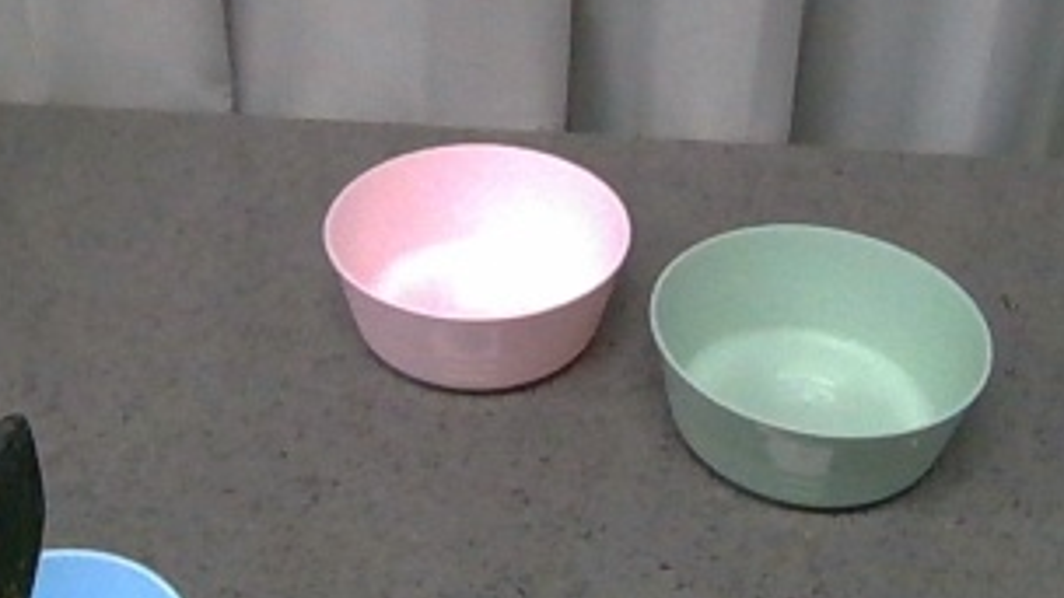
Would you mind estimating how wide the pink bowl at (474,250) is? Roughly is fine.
4 in
